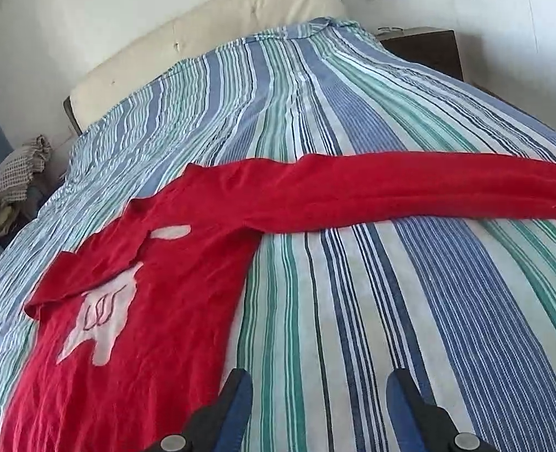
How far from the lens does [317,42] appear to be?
4.305ft

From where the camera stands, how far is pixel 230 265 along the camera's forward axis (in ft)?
0.997

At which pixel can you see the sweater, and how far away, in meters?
(138, 353), 0.244 meters

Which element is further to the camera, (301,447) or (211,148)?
(211,148)

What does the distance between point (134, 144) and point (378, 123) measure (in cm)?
112.5

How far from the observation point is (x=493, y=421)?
0.386 feet

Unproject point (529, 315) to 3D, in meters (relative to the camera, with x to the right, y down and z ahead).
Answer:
(0.148, 0.046, 0.153)

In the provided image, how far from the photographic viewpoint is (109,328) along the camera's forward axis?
0.292 metres

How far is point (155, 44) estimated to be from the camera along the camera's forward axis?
153.3 centimetres

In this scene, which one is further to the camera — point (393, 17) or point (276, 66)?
point (393, 17)

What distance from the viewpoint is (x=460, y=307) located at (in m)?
0.181

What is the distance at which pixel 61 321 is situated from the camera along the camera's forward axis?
0.356 meters

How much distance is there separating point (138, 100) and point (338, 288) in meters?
1.681

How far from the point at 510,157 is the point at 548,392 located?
22.9 centimetres

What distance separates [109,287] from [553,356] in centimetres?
42.1

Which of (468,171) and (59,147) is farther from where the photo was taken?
(59,147)

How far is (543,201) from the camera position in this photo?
0.682 ft

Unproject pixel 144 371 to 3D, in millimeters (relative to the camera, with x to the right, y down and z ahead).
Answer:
(-105, 106, 225)
